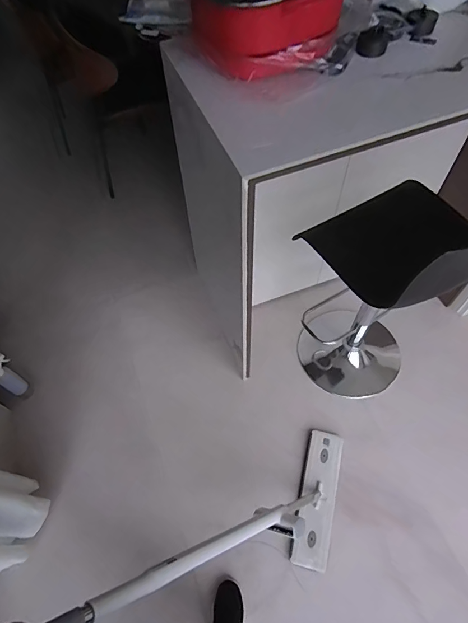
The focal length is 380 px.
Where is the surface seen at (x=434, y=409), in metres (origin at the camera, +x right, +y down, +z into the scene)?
(0.711, 0.365, 1.372)

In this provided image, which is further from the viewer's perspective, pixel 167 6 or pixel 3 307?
pixel 3 307

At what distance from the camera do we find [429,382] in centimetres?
142.1

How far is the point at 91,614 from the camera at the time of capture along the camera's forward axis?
0.508m

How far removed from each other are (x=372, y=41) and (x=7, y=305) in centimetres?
160.2

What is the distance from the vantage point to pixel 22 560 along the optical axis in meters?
1.080

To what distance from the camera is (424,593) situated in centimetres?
111.6

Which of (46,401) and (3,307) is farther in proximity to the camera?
(3,307)

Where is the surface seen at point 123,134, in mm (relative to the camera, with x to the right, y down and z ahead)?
(-545, -835, 1866)

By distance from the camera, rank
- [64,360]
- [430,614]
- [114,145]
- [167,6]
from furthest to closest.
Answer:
[114,145]
[64,360]
[167,6]
[430,614]

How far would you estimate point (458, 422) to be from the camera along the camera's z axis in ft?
4.397

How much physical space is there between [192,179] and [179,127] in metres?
0.181

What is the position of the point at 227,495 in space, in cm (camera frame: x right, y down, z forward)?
(-2.9, 73.5, 141.7)

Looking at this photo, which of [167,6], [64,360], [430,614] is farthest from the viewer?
[64,360]

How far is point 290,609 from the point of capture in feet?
3.482

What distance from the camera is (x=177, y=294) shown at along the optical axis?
5.193 feet

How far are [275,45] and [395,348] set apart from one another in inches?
49.07

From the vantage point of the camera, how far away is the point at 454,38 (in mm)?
954

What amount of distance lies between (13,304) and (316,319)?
1.309 metres

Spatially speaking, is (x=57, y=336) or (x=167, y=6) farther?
(x=57, y=336)

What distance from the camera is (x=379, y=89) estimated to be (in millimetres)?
867

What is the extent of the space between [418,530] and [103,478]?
3.506 feet

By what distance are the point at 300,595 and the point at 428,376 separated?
0.879 meters
